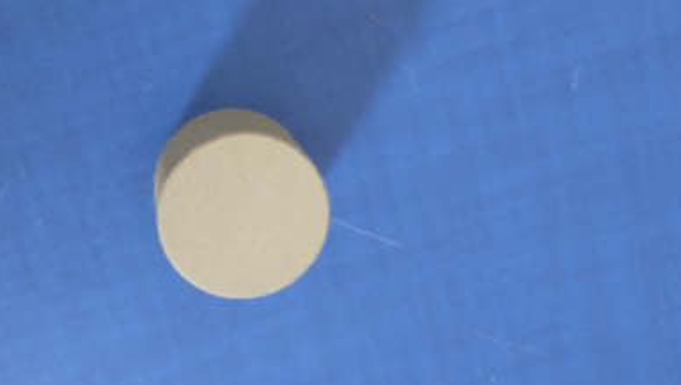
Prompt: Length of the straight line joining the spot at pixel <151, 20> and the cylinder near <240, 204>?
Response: 50 mm.

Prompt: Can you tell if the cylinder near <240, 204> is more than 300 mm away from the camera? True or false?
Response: False.

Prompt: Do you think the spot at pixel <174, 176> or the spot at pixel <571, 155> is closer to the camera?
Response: The spot at pixel <174, 176>.

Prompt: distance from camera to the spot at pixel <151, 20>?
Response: 218 mm.

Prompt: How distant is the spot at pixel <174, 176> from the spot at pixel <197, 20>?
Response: 42 mm.

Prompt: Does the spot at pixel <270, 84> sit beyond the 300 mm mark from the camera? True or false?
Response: False.

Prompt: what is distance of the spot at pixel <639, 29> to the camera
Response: 244 mm.

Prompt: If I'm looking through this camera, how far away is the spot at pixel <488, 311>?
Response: 256 mm.

